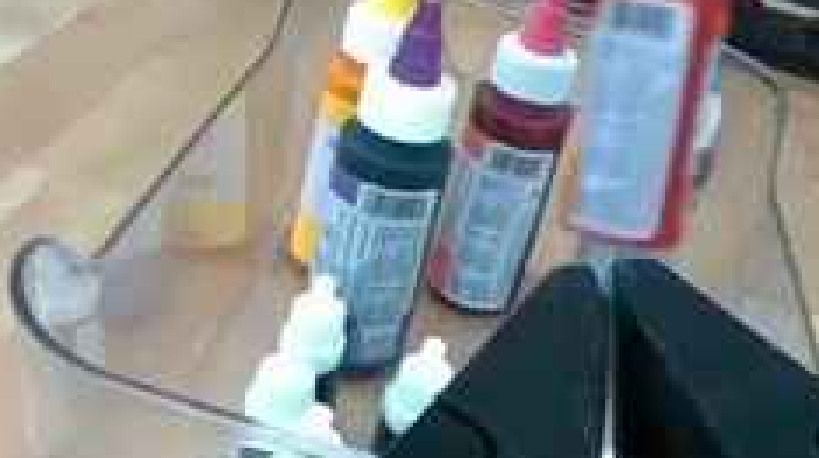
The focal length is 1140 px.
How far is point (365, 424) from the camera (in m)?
0.341
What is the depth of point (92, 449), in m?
0.214
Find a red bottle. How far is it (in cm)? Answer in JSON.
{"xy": [663, 1], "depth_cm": 30.5}
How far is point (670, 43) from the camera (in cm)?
30.7
